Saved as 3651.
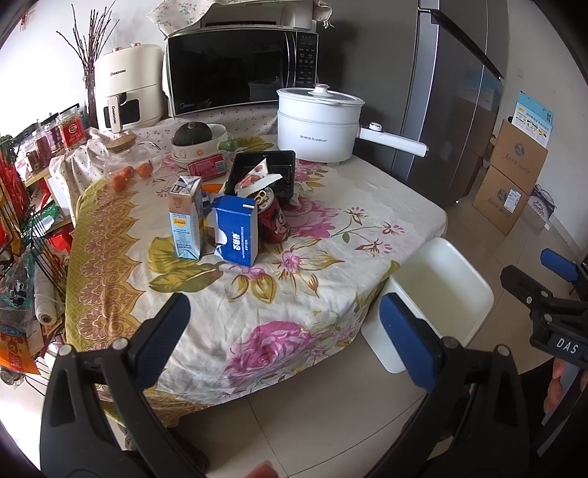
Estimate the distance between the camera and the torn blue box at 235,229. Depth: 28.8 cm.
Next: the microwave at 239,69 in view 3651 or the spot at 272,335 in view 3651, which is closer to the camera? The spot at 272,335 in view 3651, it seems.
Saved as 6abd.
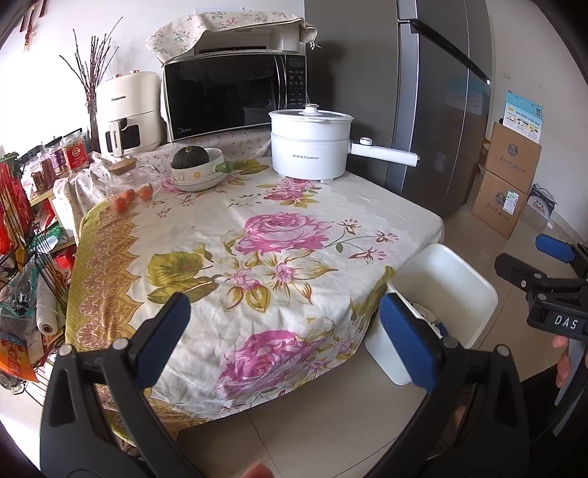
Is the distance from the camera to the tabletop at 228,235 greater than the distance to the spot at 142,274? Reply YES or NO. YES
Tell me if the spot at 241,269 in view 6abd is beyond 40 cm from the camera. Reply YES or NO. NO
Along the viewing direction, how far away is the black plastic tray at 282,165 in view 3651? Looks like 38.9 cm.
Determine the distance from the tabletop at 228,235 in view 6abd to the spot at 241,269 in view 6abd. It's about 9.2 cm.
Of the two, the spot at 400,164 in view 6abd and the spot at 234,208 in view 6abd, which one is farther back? I think the spot at 400,164 in view 6abd.
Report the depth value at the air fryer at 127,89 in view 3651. Roughly 44.7 cm from the viewpoint.
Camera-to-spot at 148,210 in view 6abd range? The camera is 49.1 cm from the spot at 148,210 in view 6abd.
